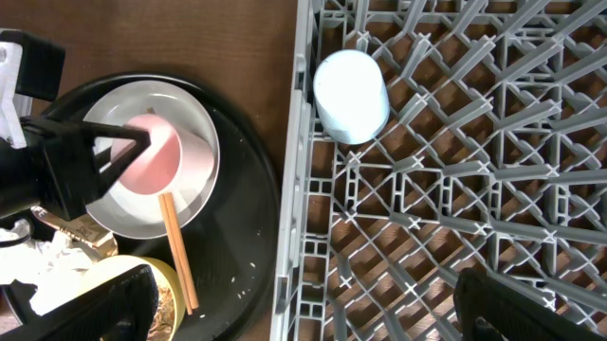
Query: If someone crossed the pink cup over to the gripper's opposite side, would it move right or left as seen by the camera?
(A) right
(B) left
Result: A
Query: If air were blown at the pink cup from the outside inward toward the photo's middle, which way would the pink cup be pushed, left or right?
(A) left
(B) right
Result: B
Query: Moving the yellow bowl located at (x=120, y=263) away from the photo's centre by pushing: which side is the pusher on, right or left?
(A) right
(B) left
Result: A
